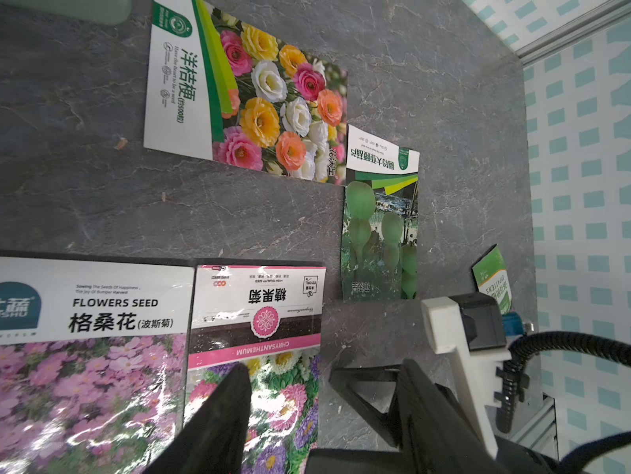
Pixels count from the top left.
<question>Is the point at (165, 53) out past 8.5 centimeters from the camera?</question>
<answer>yes</answer>
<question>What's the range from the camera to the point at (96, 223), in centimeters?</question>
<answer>16.8 centimeters</answer>
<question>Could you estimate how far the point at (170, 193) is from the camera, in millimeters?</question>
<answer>190 millimeters</answer>
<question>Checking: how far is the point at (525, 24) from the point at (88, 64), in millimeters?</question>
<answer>776 millimeters</answer>
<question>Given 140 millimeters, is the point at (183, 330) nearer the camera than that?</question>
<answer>no</answer>
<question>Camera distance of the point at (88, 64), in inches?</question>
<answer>6.6 inches</answer>
